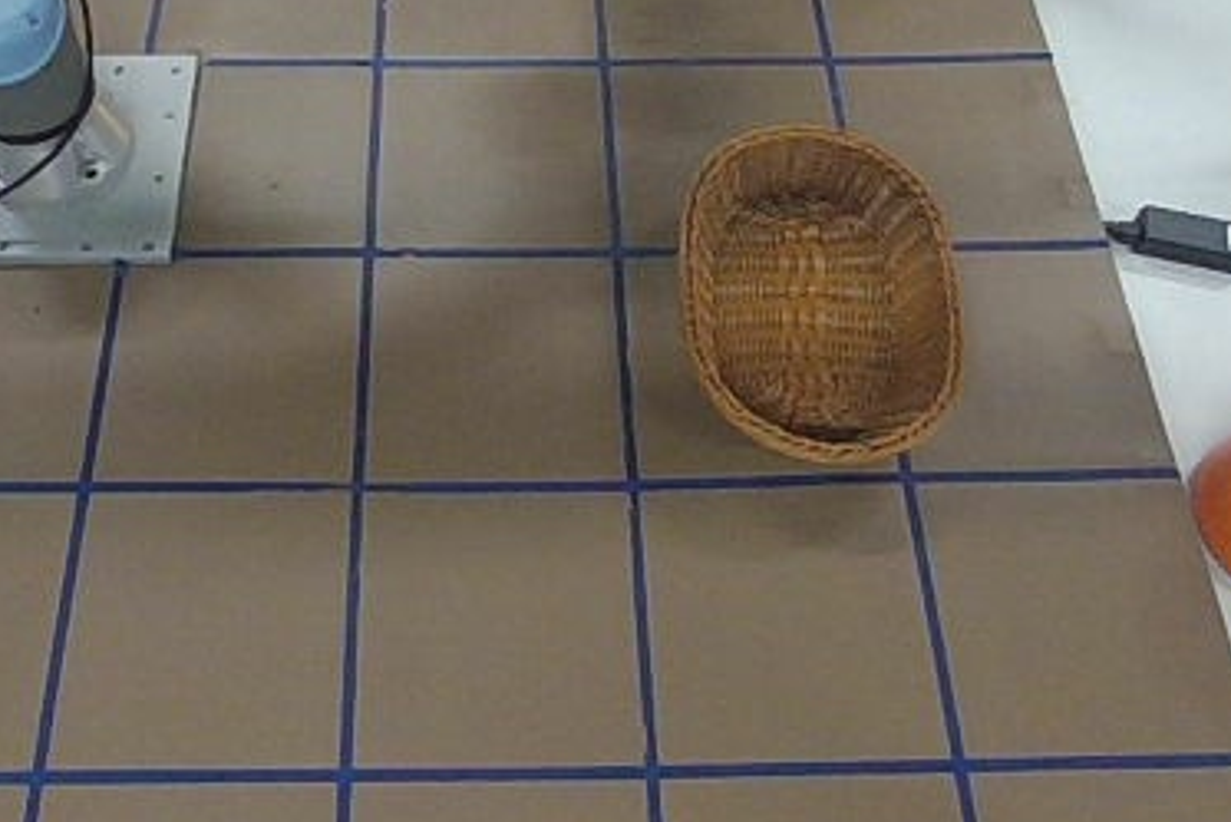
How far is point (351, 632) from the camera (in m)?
1.00
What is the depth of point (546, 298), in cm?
115.8
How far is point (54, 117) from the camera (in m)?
1.10
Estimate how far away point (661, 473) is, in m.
1.07
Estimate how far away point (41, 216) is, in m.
1.19
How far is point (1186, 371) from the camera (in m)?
1.20
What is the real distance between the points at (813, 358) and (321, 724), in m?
0.53
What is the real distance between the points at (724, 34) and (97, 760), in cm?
93.3
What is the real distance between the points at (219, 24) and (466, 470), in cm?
58.5
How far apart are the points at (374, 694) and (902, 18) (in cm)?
90.3
